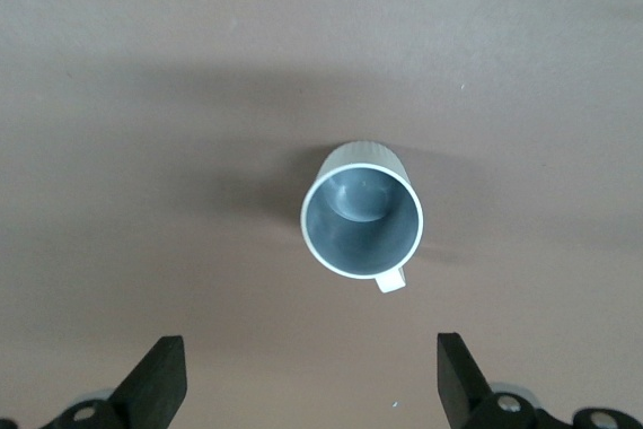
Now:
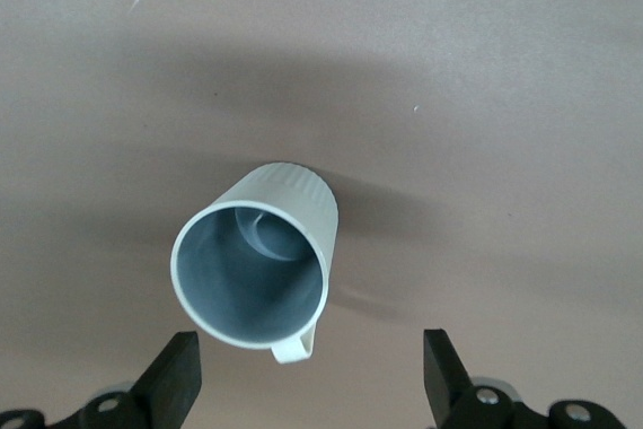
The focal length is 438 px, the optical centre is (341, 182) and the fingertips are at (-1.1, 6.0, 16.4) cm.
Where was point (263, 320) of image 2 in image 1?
[366, 260]
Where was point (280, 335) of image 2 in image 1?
[382, 269]
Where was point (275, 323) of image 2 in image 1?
[376, 261]
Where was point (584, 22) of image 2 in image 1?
[591, 5]
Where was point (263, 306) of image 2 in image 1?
[363, 252]
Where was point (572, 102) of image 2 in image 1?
[586, 69]
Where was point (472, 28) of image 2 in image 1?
[503, 19]
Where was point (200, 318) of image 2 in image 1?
[326, 262]
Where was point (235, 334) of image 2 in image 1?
[350, 270]
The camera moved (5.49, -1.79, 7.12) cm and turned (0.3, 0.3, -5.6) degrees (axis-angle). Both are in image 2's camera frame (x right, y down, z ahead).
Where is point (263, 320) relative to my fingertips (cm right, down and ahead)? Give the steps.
In image 1: (366, 260)
Lens distortion: small
With the camera's turn undone = (366, 260) rotated by (-0.3, -0.3, 5.6) degrees = (356, 264)
Shift in x = 356 − 263 = 93 px
Pixels from centre = 356 − 341 = 15 px
Depth = (focal length × move right − pixels from centre × move ahead) / shift = (438 × 5.49 − 15 × 7.12) / 93 = (2404.62 − 106.8) / 93 = 2297.82 / 93 = 24.7 cm
Right of the camera = (x − centre x) × depth / focal length = (263 − 341) × 24.7 / 438 = -4.4 cm
Down from the camera = (y − centre y) × depth / focal length = (320 − 182) × 24.7 / 438 = 7.8 cm
Offset = (right, down, depth) − fingertips = (-4.4, 7.8, 24.7) − (-1.1, 6.0, 16.4) = (-3.3, 1.8, 8.3) cm
Between the fingers? no
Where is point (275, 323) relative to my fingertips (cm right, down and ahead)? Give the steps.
In image 1: (376, 261)
Lens distortion: small
With the camera's turn undone = (376, 261) rotated by (-0.3, -0.3, 5.6) degrees = (366, 266)
Shift in x = 366 − 275 = 91 px
Pixels from centre = 366 − 341 = 25 px
Depth = (focal length × move right − pixels from centre × move ahead) / shift = (438 × 5.49 − 25 × 7.12) / 91 = (2404.62 − 178) / 91 = 2226.62 / 91 = 24.5 cm
Right of the camera = (x − centre x) × depth / focal length = (275 − 341) × 24.5 / 438 = -3.7 cm
Down from the camera = (y − centre y) × depth / focal length = (323 − 182) × 24.5 / 438 = 7.9 cm
Offset = (right, down, depth) − fingertips = (-3.7, 7.9, 24.5) − (-1.1, 6.0, 16.4) = (-2.6, 1.9, 8.1) cm
Between the fingers? no
